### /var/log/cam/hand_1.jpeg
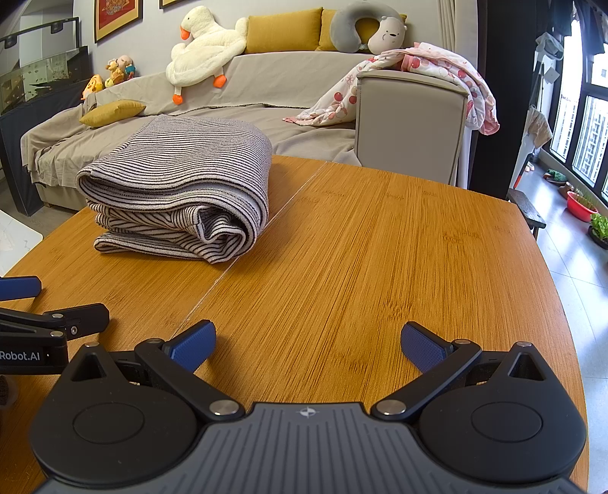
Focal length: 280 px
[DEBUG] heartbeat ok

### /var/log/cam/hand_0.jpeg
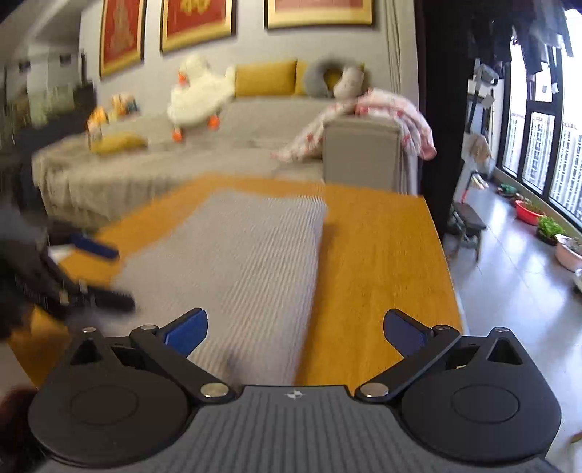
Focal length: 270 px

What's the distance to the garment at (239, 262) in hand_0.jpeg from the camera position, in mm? 250 mm
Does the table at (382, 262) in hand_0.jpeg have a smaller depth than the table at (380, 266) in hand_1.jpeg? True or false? false
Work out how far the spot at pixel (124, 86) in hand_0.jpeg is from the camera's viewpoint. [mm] 1726 mm
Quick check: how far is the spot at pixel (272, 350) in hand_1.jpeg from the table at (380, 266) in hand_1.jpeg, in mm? 100 mm
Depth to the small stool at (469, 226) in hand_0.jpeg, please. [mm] 1179 mm
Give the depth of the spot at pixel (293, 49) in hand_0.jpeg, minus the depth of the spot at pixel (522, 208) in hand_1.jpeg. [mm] 368 mm
